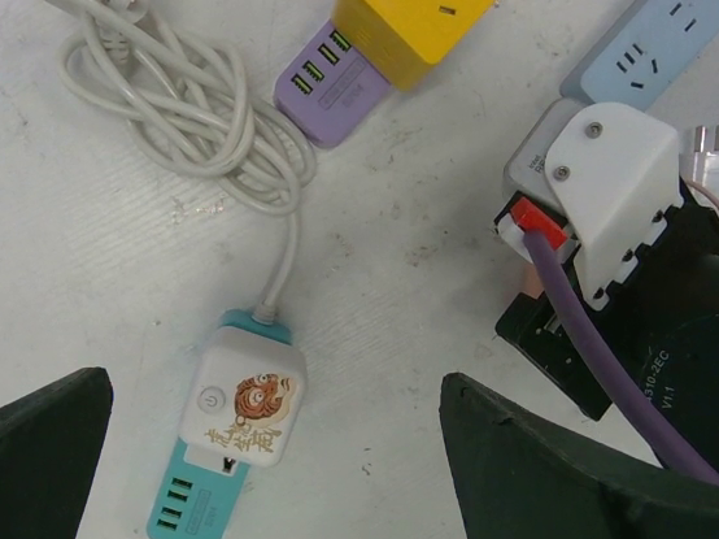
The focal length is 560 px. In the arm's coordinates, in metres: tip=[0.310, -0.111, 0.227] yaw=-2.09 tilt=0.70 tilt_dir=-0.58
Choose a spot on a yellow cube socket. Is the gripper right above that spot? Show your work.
Yellow cube socket: pixel (404, 33)
Going straight down, the gripper lands at: (270, 283)
Offset right in the picture: about 0.060 m
Offset up in the picture: about 0.125 m
Picture right, in the arm's axes = (cos(yaw), sin(yaw)) = (cos(-2.09), sin(-2.09)) = (-0.496, -0.868)
Picture up, in the arm's axes = (-sin(yaw), cos(yaw)) = (0.868, -0.496)
Move = offset right * picture right + offset up * picture up = 0.060 * (-0.496, -0.868) + 0.125 * (0.868, -0.496) = (0.079, -0.114) m
New position = tip + move = (0.310, -0.111) + (0.079, -0.114) = (0.389, -0.225) m
Length of the move = sqrt(0.079^2 + (-0.114)^2) = 0.139 m
Lined up (within 0.02 m)? 0.139 >= 0.02, so no
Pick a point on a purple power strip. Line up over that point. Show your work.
Purple power strip: pixel (331, 87)
Going straight down, the gripper lands at: (270, 283)
Offset right in the picture: about 0.034 m
Offset up in the picture: about 0.114 m
Picture right, in the arm's axes = (cos(yaw), sin(yaw)) = (cos(-2.09), sin(-2.09)) = (-0.496, -0.868)
Picture up, in the arm's axes = (-sin(yaw), cos(yaw)) = (0.868, -0.496)
Move = offset right * picture right + offset up * picture up = 0.034 * (-0.496, -0.868) + 0.114 * (0.868, -0.496) = (0.082, -0.086) m
New position = tip + move = (0.310, -0.111) + (0.082, -0.086) = (0.392, -0.197) m
Length of the move = sqrt(0.082^2 + (-0.086)^2) = 0.119 m
Lined up already (within 0.02 m)? 0.119 >= 0.02, so no
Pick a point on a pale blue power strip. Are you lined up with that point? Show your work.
Pale blue power strip: pixel (657, 39)
Going straight down, the gripper lands at: (270, 283)
Offset right in the picture: about 0.221 m
Offset up in the picture: about 0.145 m
Picture right, in the arm's axes = (cos(yaw), sin(yaw)) = (cos(-2.09), sin(-2.09)) = (-0.496, -0.868)
Picture up, in the arm's axes = (-sin(yaw), cos(yaw)) = (0.868, -0.496)
Move = offset right * picture right + offset up * picture up = 0.221 * (-0.496, -0.868) + 0.145 * (0.868, -0.496) = (0.016, -0.264) m
New position = tip + move = (0.310, -0.111) + (0.016, -0.264) = (0.326, -0.375) m
Length of the move = sqrt(0.016^2 + (-0.264)^2) = 0.264 m
Lined up (within 0.02 m)? 0.264 >= 0.02, so no
